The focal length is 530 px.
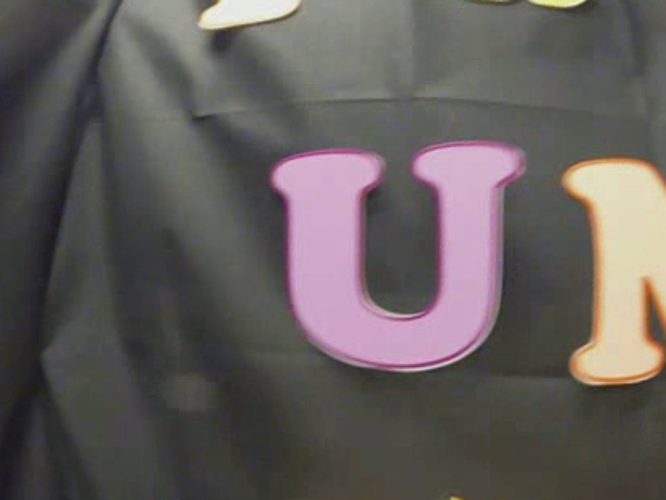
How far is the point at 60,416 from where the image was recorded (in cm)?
77.7

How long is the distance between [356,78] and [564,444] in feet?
2.14

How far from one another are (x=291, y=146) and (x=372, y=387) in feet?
1.32

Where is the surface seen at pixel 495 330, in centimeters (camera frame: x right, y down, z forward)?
(20.6, 11.3, 62.2)

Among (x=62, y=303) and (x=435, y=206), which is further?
(x=62, y=303)

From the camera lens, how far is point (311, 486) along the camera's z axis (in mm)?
705

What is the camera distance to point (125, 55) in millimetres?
883

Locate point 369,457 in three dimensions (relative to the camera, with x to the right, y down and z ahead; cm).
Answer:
(5.4, 33.0, 67.5)

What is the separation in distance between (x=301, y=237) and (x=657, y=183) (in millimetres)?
486

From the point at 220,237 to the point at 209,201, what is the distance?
0.218ft

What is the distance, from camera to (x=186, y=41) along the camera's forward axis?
0.86 metres

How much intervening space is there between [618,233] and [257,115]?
0.55m

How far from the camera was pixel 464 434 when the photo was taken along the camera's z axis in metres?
0.63

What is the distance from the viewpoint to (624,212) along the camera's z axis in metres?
0.58

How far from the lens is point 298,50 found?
2.542ft

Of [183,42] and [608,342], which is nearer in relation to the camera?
[608,342]

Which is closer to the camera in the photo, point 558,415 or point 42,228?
point 558,415

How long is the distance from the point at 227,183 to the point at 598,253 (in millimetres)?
531

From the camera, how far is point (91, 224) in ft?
2.77

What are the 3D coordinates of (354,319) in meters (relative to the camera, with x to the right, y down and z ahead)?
(0.029, 0.104, 0.676)

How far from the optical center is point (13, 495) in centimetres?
67.3
